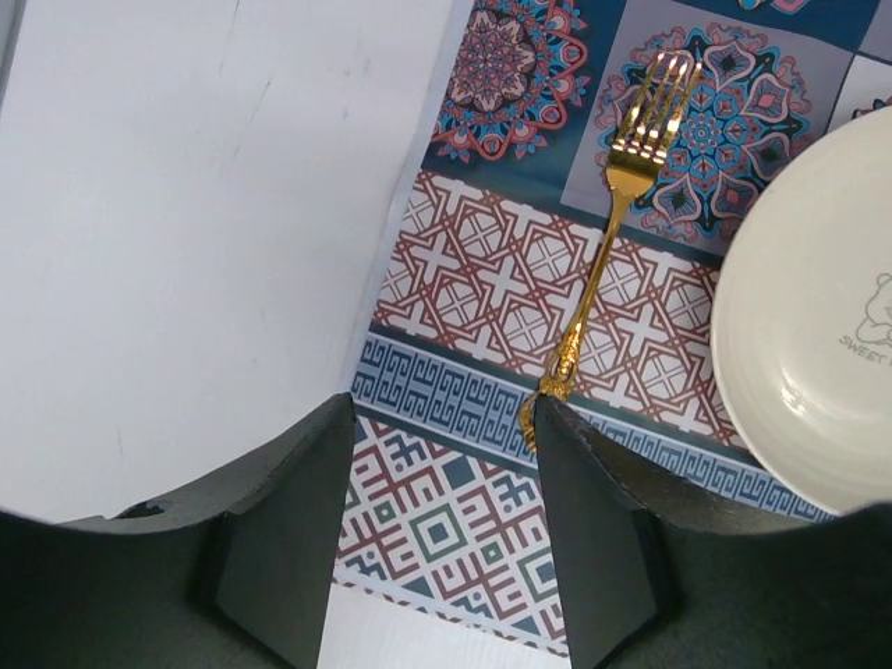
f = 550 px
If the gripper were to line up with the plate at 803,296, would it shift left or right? right
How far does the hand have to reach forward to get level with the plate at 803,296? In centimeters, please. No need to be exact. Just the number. 11
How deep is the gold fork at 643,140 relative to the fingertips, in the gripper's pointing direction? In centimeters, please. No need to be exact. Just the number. 17
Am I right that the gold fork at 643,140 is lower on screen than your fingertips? no
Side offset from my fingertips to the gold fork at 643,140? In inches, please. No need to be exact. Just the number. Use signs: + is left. -4
